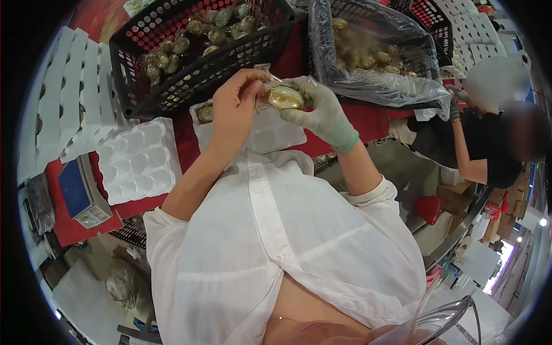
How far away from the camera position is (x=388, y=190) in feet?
1.088

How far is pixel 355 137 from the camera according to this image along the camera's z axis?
0.890 feet

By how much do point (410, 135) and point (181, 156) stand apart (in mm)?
968

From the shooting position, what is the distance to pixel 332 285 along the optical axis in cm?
14.9

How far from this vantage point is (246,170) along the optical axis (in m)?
0.302

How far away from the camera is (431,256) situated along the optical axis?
1005 millimetres

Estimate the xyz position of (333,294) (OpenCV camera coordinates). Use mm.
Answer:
(44, 119, 146)

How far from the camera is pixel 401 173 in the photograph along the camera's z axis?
160.5 centimetres

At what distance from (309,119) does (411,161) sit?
6.104 ft

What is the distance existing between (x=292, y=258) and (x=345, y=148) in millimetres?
189

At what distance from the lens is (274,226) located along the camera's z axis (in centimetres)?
19.8

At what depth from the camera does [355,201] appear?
1.168 feet

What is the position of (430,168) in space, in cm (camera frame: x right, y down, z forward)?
(179.7, -8.8, 175.3)

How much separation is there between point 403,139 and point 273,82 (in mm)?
744

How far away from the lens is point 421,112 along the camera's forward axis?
61.0cm

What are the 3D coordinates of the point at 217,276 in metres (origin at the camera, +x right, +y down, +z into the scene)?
(-0.079, 0.110, 0.160)

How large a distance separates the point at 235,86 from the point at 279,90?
0.067 m
